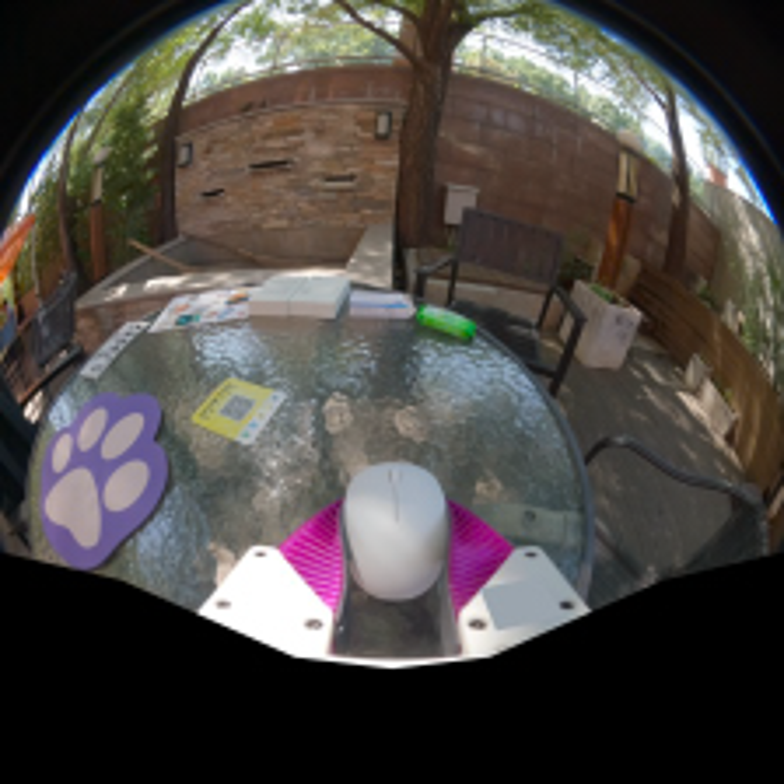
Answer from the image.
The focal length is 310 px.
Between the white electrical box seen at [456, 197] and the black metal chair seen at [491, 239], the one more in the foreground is the black metal chair.
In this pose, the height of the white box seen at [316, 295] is 2.7cm.
